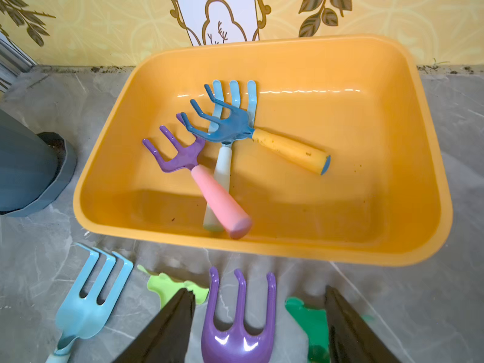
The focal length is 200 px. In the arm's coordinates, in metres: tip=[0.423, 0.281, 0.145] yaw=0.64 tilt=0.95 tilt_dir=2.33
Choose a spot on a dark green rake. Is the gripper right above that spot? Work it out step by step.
Dark green rake: pixel (305, 317)
Going straight down, the gripper lands at: (272, 297)
Error right in the picture ≈ 0.032 m
Error up in the picture ≈ -0.016 m
Picture right, in the arm's axes = (cos(yaw), sin(yaw)) = (cos(0.64), sin(0.64)) = (0.802, 0.597)
Picture up, in the arm's axes = (-sin(yaw), cos(yaw)) = (-0.597, 0.802)
Move = error right × picture right + error up × picture up = 0.032 × (0.802, 0.597) + (-0.016) × (-0.597, 0.802) = (0.035, 0.006) m
New position = tip + move = (0.423, 0.281) + (0.035, 0.006) = (0.458, 0.287) m
Length of the move = √(0.035² + 0.006²) = 0.036 m
Lined up (within 0.02 m)? 0.036 ≥ 0.02, so no
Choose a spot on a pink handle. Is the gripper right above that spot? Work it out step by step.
Pink handle: pixel (221, 201)
Going straight down, the gripper lands at: (272, 297)
Error right in the picture ≈ -0.044 m
Error up in the picture ≈ 0.079 m
Picture right, in the arm's axes = (cos(yaw), sin(yaw)) = (cos(0.64), sin(0.64)) = (0.802, 0.597)
Picture up, in the arm's axes = (-sin(yaw), cos(yaw)) = (-0.597, 0.802)
Move = error right × picture right + error up × picture up = -0.044 × (0.802, 0.597) + 0.079 × (-0.597, 0.802) = (-0.082, 0.037) m
New position = tip + move = (0.423, 0.281) + (-0.082, 0.037) = (0.341, 0.318) m
Length of the move = √((-0.082)² + 0.037²) = 0.090 m
Lined up (within 0.02 m)? 0.090 ≥ 0.02, so no
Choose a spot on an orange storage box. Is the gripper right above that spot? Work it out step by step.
Orange storage box: pixel (365, 157)
Going straight down, the gripper lands at: (272, 297)
Error right in the picture ≈ 0.122 m
Error up in the picture ≈ 0.147 m
Picture right, in the arm's axes = (cos(yaw), sin(yaw)) = (cos(0.64), sin(0.64)) = (0.802, 0.597)
Picture up, in the arm's axes = (-sin(yaw), cos(yaw)) = (-0.597, 0.802)
Move = error right × picture right + error up × picture up = 0.122 × (0.802, 0.597) + 0.147 × (-0.597, 0.802) = (0.010, 0.191) m
New position = tip + move = (0.423, 0.281) + (0.010, 0.191) = (0.433, 0.472) m
Length of the move = √(0.010² + 0.191²) = 0.191 m
Lined up (within 0.02 m)? 0.191 ≥ 0.02, so no
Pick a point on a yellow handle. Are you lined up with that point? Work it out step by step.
Yellow handle: pixel (291, 151)
Going straight down, the gripper lands at: (272, 297)
Error right in the picture ≈ 0.031 m
Error up in the picture ≈ 0.152 m
Picture right, in the arm's axes = (cos(yaw), sin(yaw)) = (cos(0.64), sin(0.64)) = (0.802, 0.597)
Picture up, in the arm's axes = (-sin(yaw), cos(yaw)) = (-0.597, 0.802)
Move = error right × picture right + error up × picture up = 0.031 × (0.802, 0.597) + 0.152 × (-0.597, 0.802) = (-0.066, 0.140) m
New position = tip + move = (0.423, 0.281) + (-0.066, 0.140) = (0.357, 0.421) m
Length of the move = √((-0.066)² + 0.140²) = 0.155 m
Lined up (within 0.02 m)? 0.155 ≥ 0.02, so no
